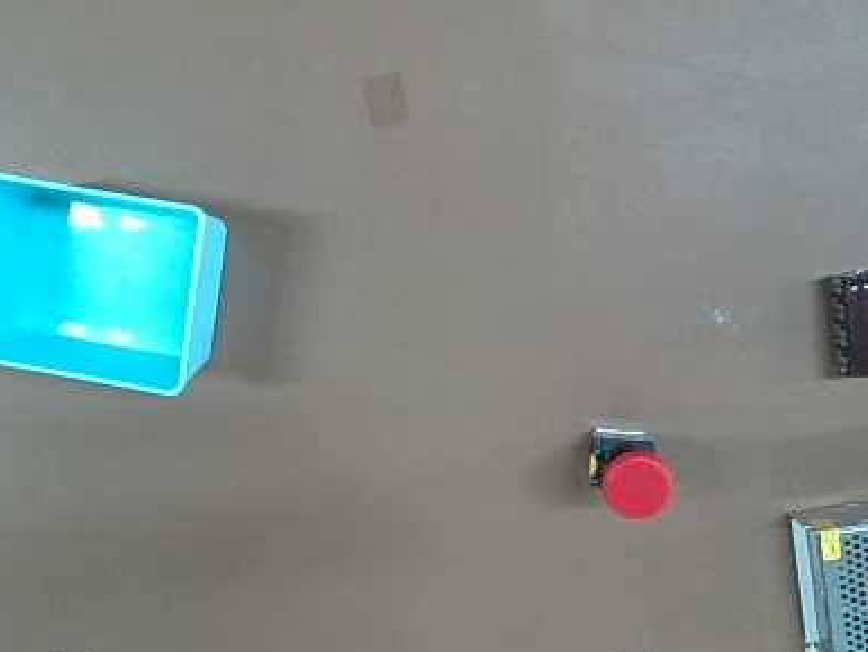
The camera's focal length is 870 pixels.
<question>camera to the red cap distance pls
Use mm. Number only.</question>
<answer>478</answer>
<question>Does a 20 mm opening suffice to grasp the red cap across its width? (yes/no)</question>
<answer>No</answer>
